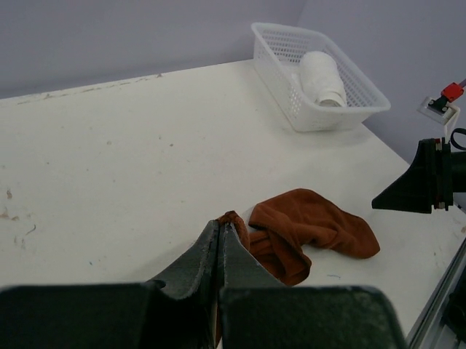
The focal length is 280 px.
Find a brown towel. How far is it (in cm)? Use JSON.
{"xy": [285, 232], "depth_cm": 42.9}
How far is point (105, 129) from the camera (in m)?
0.51
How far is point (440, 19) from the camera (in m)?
0.64
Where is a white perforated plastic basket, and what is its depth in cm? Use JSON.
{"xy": [280, 45], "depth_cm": 80.4}
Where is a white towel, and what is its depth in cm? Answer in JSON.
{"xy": [322, 85], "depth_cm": 65.7}
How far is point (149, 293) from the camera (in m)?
0.03
